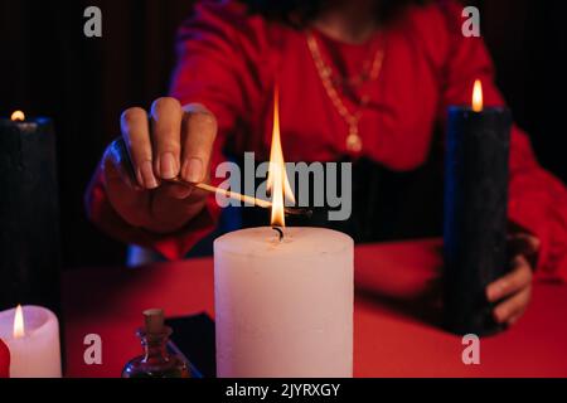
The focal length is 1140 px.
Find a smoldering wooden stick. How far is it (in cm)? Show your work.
Pixel: (238, 197)
Opposite edges: (165, 180), (311, 214)
Span in the image = √((311 − 165)² + (214 − 180)²) = 150 px
Real span ≈ 7.9 cm
Distance from the camera = focal length × real span / span in the image = 1140 × 7.9 / 150 = 60.0 cm
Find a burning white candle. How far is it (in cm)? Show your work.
Pixel: (282, 296)
Opposite edges: (275, 102), (285, 377)
Span in the image = √((285 − 275)² + (377 − 102)²) = 275 px
Real span ≈ 13.7 cm
Distance from the camera = focal length × real span / span in the image = 1140 × 13.7 / 275 = 56.8 cm
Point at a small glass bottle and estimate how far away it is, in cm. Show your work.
Pixel: (155, 351)
Opposite edges: (151, 310), (158, 377)
Span in the image = √((158 − 151)² + (377 − 310)²) = 67 px
Real span ≈ 3.9 cm
Distance from the camera = focal length × real span / span in the image = 1140 × 3.9 / 67 = 66.4 cm
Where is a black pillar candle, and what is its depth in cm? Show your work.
Pixel: (474, 214)
Opposite edges: (469, 333), (479, 106)
Span in the image = √((479 − 469)² + (333 − 106)²) = 227 px
Real span ≈ 17.8 cm
Distance from the camera = focal length × real span / span in the image = 1140 × 17.8 / 227 = 89.4 cm
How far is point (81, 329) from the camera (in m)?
0.92
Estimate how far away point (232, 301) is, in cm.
57.1
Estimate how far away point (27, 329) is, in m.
0.65
